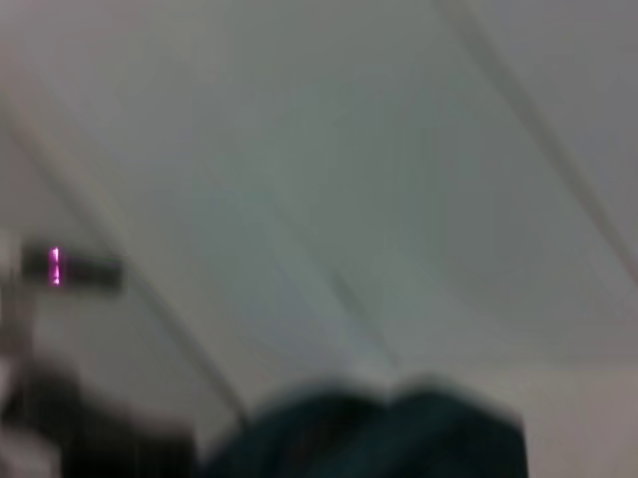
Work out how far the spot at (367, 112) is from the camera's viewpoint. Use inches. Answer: 19.3 in
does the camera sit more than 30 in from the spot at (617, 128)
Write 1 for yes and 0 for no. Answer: 0
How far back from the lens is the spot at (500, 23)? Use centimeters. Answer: 37.3 cm
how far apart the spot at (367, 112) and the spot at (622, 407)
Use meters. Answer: 0.305 m
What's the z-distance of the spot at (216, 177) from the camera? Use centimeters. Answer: 72.5 cm
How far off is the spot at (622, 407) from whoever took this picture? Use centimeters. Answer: 47.0 cm
